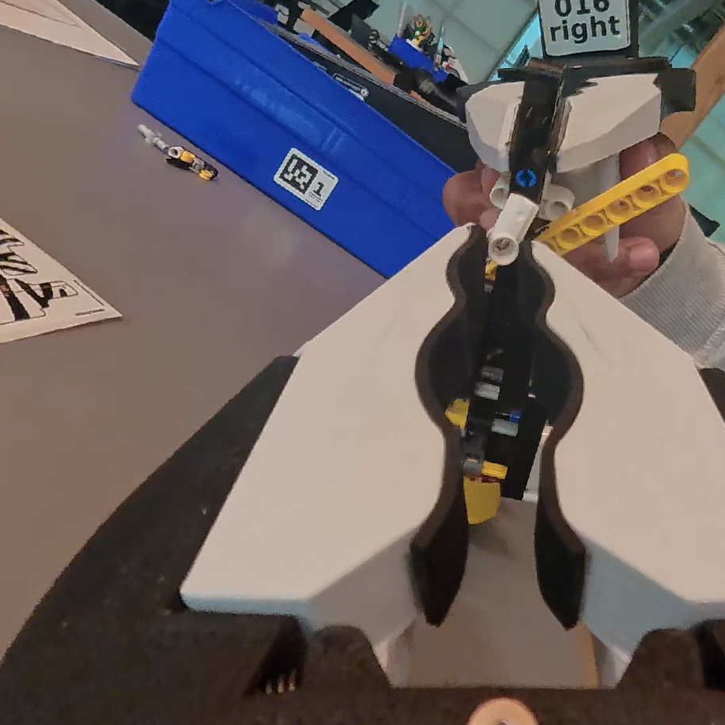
[request] i need the depth for the surface at x=157, y=434
I need it in millimeters.
[reply] 238 millimeters
[request] Is the surface at x=654, y=384 farther from the camera than the surface at x=77, y=244, or is it the other way around?
[reply] the surface at x=77, y=244
[request] How far into the scene is the surface at x=410, y=361, counting from the camera? I need it in millimeters.
[reply] 97 millimeters
[request] Estimate the camera's range to the surface at x=351, y=634. I need it in millimeters.
[reply] 65 millimeters
